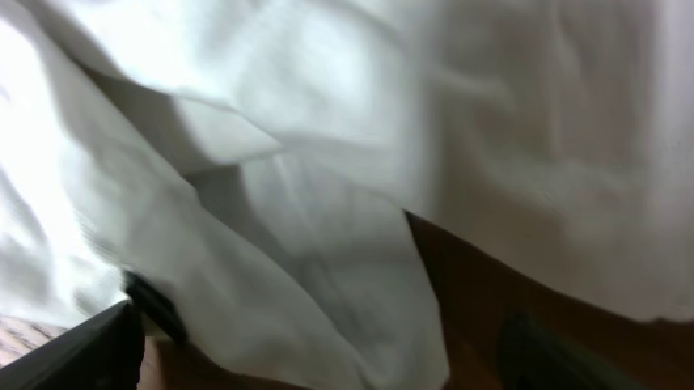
Q: Camera distance of the point at 568,105?
A: 11.8 cm
Q: What's the z-distance of the point at 401,203 from the camera?
A: 10.8 cm
Q: If I'm looking through this camera, how far away is the point at 647,245?
A: 12.4 cm
Q: camera to the point at 191,46 distance pls
A: 9.1 cm
